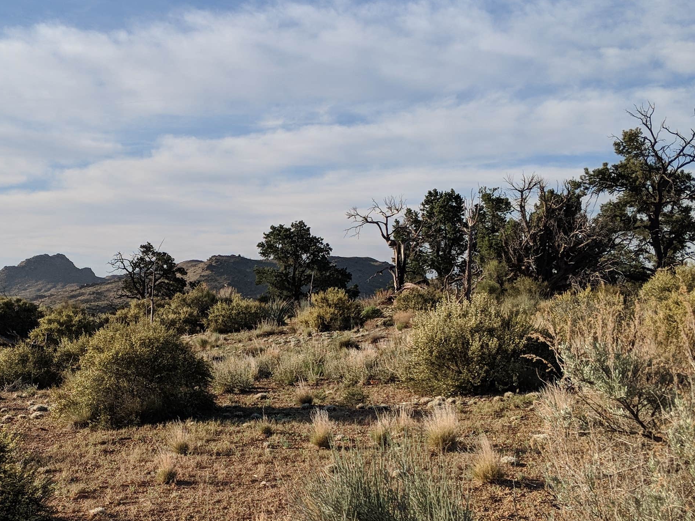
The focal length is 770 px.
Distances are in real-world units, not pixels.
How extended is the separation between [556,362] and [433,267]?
26.8 meters

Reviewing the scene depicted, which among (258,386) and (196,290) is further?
(196,290)

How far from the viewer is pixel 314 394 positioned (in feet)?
43.0

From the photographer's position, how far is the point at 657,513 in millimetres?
3302

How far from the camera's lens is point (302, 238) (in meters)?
40.6

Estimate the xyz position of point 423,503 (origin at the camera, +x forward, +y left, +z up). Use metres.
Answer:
(4.70, -0.45, -1.49)

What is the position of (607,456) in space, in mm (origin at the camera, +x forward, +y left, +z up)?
(3877, -1225, -956)

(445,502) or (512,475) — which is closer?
(445,502)

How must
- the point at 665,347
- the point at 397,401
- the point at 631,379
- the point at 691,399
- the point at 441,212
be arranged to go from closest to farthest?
the point at 691,399 → the point at 631,379 → the point at 665,347 → the point at 397,401 → the point at 441,212

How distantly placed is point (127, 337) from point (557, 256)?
828 inches

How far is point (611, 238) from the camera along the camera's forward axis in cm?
3072

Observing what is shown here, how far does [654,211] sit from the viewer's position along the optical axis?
108 ft

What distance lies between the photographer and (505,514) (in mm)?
6586

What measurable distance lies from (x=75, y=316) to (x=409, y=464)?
78.8 feet

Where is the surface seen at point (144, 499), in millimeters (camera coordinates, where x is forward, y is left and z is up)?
(7771, 2138, -2533)

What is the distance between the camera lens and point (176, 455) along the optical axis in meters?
9.22

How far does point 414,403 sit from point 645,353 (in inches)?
256

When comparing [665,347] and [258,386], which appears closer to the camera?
[665,347]

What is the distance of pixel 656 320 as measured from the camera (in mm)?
9652

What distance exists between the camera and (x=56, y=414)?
11.9 metres

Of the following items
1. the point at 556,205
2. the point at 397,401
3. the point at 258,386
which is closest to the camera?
the point at 397,401

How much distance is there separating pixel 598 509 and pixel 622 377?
1.95 m

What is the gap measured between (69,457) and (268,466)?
2.84 metres
